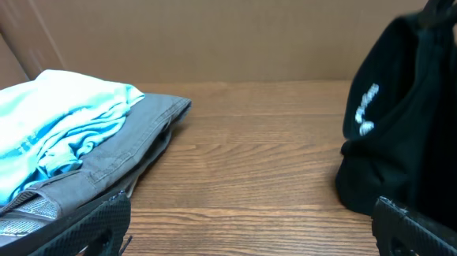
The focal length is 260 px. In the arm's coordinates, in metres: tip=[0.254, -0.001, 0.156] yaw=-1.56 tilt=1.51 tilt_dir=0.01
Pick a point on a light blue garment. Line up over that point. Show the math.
Light blue garment: at (64, 110)
Spot straight below the gripper: below the picture
Offset right in the picture: about -0.230 m
Offset up in the picture: about 0.202 m
Picture right, in the arm's axes = (cos(yaw), sin(yaw)) = (cos(-1.56), sin(-1.56)) = (0.011, -1.000)
Picture up, in the arm's axes = (-sin(yaw), cos(yaw)) = (1.000, 0.011)
Move = offset right * picture right + offset up * picture up = -0.230 * (0.011, -1.000) + 0.202 * (1.000, 0.011) = (0.199, 0.232) m
Target = tip + move = (0.254, -0.001) + (0.199, 0.232) = (0.453, 0.231) m
Distance to move = sqrt(0.199^2 + 0.232^2) = 0.306 m
Lined up already (within 0.02 m)? 0.306 >= 0.02, so no
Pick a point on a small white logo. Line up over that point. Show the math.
Small white logo: at (367, 124)
Spot straight below the gripper: below the picture
Offset right in the picture: about 0.114 m
Offset up in the picture: about 0.151 m
Picture right, in the arm's axes = (cos(yaw), sin(yaw)) = (cos(-1.56), sin(-1.56)) = (0.011, -1.000)
Picture up, in the arm's axes = (-sin(yaw), cos(yaw)) = (1.000, 0.011)
Move = offset right * picture right + offset up * picture up = 0.114 * (0.011, -1.000) + 0.151 * (1.000, 0.011) = (0.152, -0.112) m
Target = tip + move = (0.254, -0.001) + (0.152, -0.112) = (0.406, -0.113) m
Distance to move = sqrt(0.152^2 + (-0.112)^2) = 0.189 m
Lined up already (within 0.02 m)? 0.189 >= 0.02, so no
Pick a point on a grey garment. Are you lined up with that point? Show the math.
Grey garment: at (125, 153)
Spot straight below the gripper: below the picture
Offset right in the picture: about -0.149 m
Offset up in the picture: about 0.167 m
Picture right, in the arm's axes = (cos(yaw), sin(yaw)) = (cos(-1.56), sin(-1.56)) = (0.011, -1.000)
Picture up, in the arm's axes = (-sin(yaw), cos(yaw)) = (1.000, 0.011)
Move = offset right * picture right + offset up * picture up = -0.149 * (0.011, -1.000) + 0.167 * (1.000, 0.011) = (0.165, 0.151) m
Target = tip + move = (0.254, -0.001) + (0.165, 0.151) = (0.419, 0.150) m
Distance to move = sqrt(0.165^2 + 0.151^2) = 0.224 m
Lined up (within 0.02 m)? 0.224 >= 0.02, so no
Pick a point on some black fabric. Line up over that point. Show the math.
Black fabric: at (427, 160)
Spot straight below the gripper: below the picture
Offset right in the picture: about 0.167 m
Offset up in the picture: about 0.124 m
Picture right, in the arm's axes = (cos(yaw), sin(yaw)) = (cos(-1.56), sin(-1.56)) = (0.011, -1.000)
Picture up, in the arm's axes = (-sin(yaw), cos(yaw)) = (1.000, 0.011)
Move = offset right * picture right + offset up * picture up = 0.167 * (0.011, -1.000) + 0.124 * (1.000, 0.011) = (0.126, -0.166) m
Target = tip + move = (0.254, -0.001) + (0.126, -0.166) = (0.380, -0.167) m
Distance to move = sqrt(0.126^2 + (-0.166)^2) = 0.208 m
Lined up already (within 0.02 m)? 0.208 >= 0.02, so no
